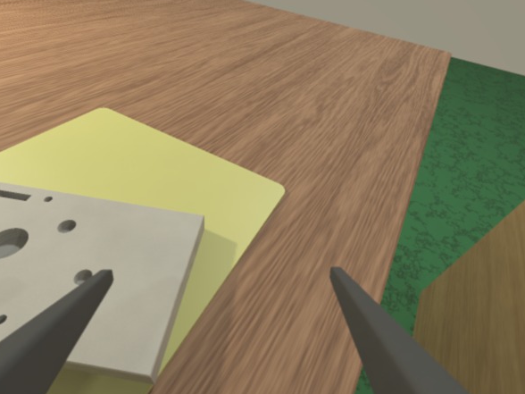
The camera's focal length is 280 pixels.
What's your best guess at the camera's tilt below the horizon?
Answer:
45 deg
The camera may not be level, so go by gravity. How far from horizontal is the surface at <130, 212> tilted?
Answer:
0 deg
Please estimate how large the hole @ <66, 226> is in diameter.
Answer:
10 mm
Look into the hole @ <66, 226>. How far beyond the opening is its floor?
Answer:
6 mm
